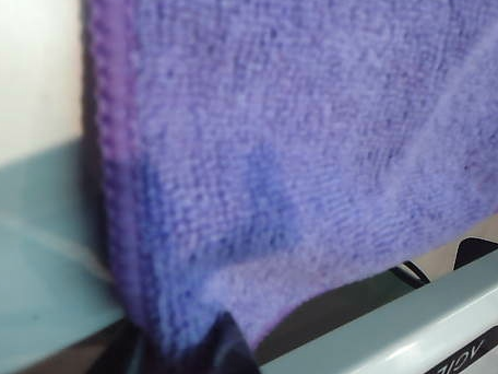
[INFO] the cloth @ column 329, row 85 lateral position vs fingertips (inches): 1.1 right
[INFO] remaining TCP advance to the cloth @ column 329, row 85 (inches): 1.0
